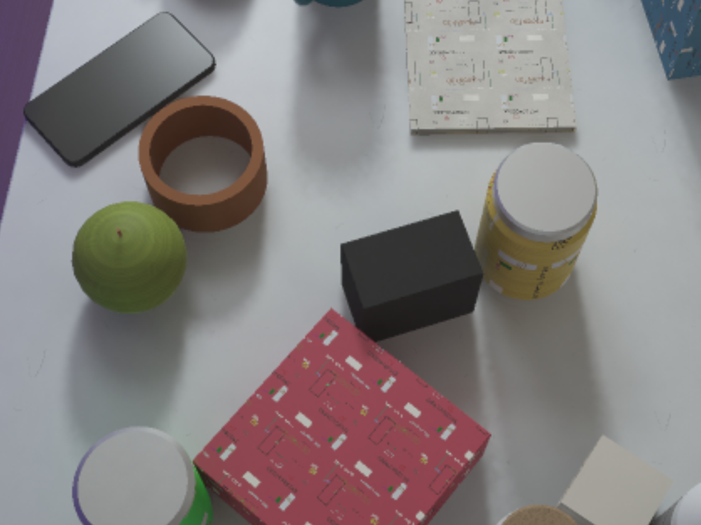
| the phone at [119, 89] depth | 37.9 inches |
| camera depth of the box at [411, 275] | 32.5 inches |
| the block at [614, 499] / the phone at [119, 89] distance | 19.5 inches |
